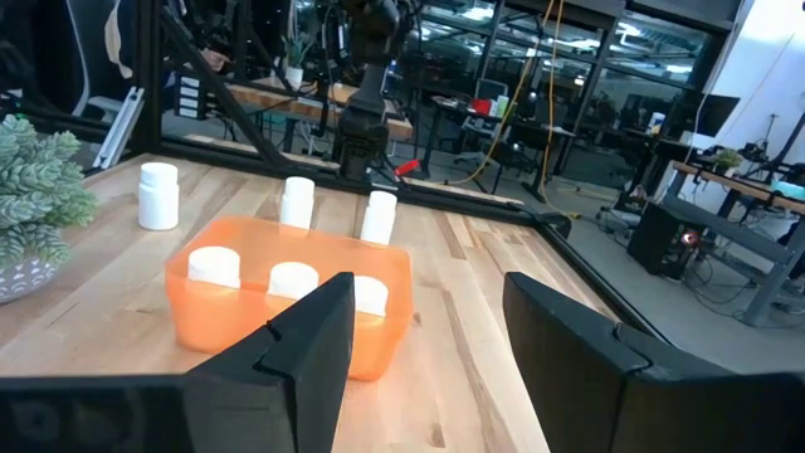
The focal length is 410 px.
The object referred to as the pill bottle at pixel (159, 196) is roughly 0.078 meters long.
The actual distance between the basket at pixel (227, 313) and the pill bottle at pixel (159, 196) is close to 0.243 meters.
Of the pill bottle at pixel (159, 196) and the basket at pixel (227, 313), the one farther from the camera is the pill bottle.
